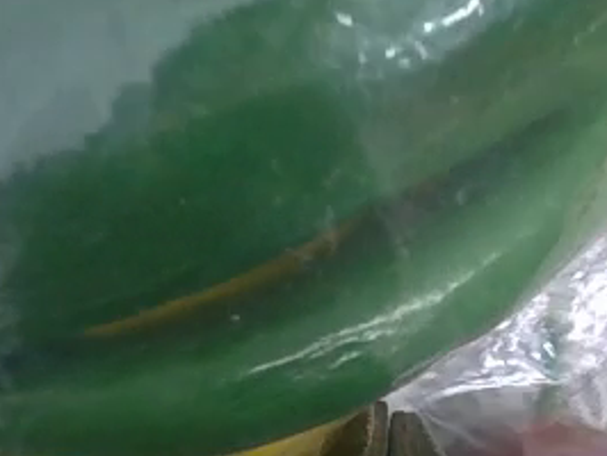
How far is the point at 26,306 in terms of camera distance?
11.4cm

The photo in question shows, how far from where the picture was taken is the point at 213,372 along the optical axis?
4.30 inches

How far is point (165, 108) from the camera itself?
0.11 m

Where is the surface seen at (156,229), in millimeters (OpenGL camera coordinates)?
(-17, 0, -110)

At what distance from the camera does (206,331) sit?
0.11 m

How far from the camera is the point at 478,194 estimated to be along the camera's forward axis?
114 mm

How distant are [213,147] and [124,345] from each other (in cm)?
2.7

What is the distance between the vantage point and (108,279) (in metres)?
0.11

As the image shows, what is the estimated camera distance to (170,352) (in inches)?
4.34

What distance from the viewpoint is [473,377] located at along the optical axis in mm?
173

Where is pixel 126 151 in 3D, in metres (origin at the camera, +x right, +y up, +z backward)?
(-0.020, 0.009, -0.108)

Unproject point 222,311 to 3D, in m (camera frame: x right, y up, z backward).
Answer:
(-0.010, -0.010, -0.111)

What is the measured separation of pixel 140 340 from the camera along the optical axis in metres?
0.11
